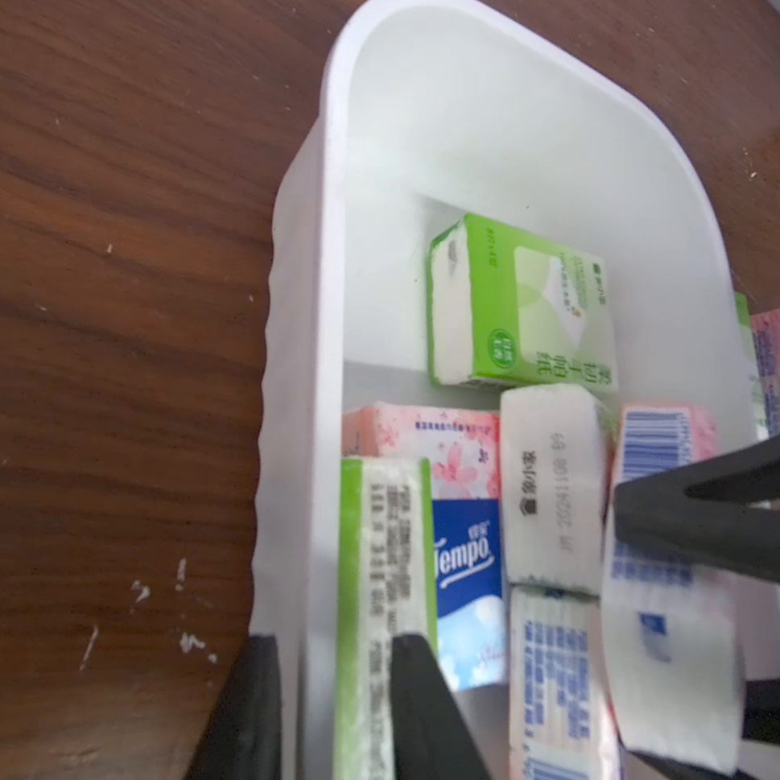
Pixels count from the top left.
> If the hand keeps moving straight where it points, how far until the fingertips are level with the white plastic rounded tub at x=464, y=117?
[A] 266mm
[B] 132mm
[B]
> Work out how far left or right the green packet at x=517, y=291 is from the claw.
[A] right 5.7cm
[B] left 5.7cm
[A]
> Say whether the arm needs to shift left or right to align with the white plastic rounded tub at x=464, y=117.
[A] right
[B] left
[A]
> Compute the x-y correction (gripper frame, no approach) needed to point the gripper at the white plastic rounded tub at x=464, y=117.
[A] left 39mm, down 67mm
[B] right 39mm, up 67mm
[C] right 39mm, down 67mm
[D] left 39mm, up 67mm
[B]
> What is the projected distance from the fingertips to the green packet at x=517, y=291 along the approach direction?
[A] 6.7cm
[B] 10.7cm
[B]
